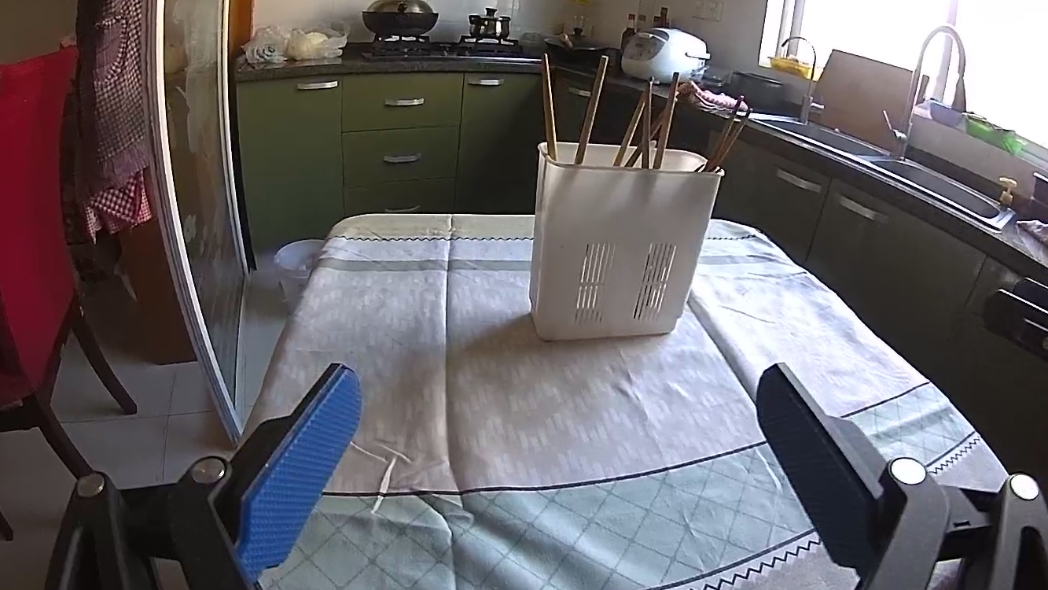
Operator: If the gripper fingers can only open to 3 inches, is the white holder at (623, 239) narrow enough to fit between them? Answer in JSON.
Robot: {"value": false}
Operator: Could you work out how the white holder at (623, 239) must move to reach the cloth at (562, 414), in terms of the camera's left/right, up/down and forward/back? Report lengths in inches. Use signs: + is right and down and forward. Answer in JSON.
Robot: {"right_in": -2, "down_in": 5, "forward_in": -2}
